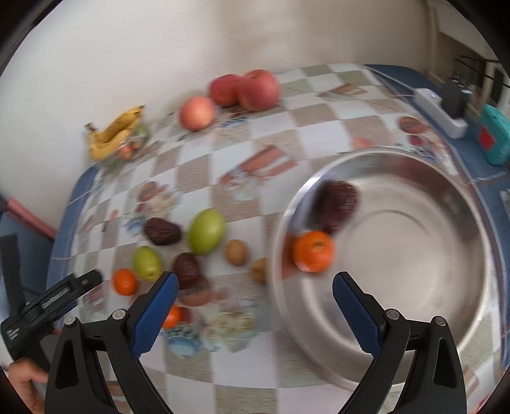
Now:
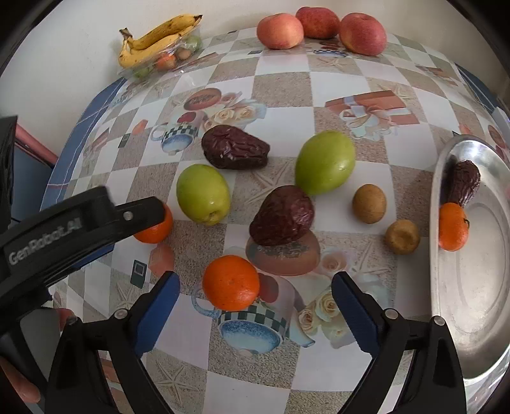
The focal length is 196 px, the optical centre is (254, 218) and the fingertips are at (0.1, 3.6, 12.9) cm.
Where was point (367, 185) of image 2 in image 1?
[230, 241]
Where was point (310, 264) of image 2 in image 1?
[207, 298]
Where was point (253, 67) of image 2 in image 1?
[178, 157]
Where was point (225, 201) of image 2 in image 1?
[156, 266]
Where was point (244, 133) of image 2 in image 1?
[163, 221]
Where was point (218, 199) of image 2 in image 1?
[151, 266]
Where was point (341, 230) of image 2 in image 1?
[224, 273]
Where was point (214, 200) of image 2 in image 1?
[149, 267]
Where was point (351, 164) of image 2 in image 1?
[221, 228]
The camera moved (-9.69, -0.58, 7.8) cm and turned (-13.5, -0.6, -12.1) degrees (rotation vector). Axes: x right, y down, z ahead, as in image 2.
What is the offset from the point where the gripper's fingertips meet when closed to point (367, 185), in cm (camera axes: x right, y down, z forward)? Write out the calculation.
Same point in image 1: (230, 241)
Lens distortion: too large to triangulate
Depth by eye ≈ 11.3 cm
Right of the camera ≈ 7.5 cm
Down from the camera ≈ -2.2 cm
Offset = (right, down, depth) − fingertips = (7.5, -2.2, 11.3) − (0.1, 3.6, 12.9) = (7.4, -5.8, -1.6) cm
Between the fingers? no
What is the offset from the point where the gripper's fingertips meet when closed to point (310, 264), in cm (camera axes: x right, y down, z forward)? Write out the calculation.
Same point in image 1: (207, 298)
Lens distortion: too large to triangulate
Depth by eye ≈ 12.6 cm
Right of the camera ≈ 3.8 cm
Down from the camera ≈ 3.1 cm
Offset = (right, down, depth) − fingertips = (3.8, 3.1, 12.6) − (0.1, 3.6, 12.9) = (3.7, -0.5, -0.3) cm
Between the fingers? maybe
